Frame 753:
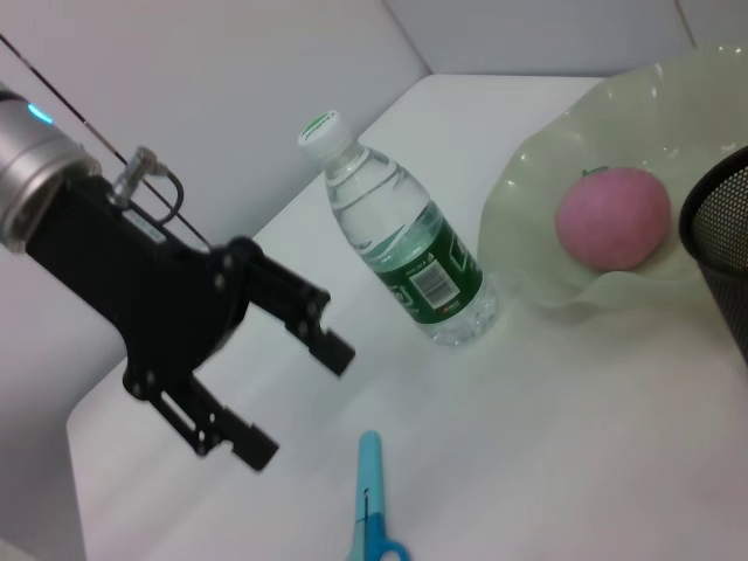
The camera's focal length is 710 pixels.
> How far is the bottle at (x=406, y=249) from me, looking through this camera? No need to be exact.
0.44 m.
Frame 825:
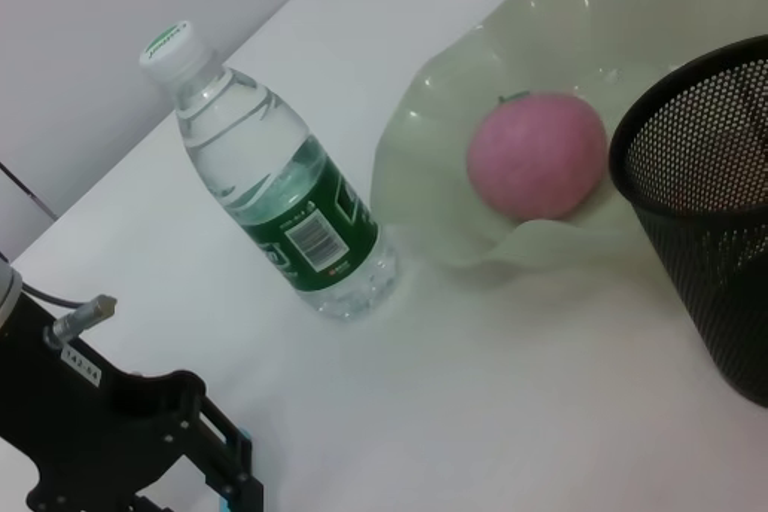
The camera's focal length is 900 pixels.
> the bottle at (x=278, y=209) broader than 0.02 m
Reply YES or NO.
YES.
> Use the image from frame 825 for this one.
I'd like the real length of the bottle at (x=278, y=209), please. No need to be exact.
0.18 m.
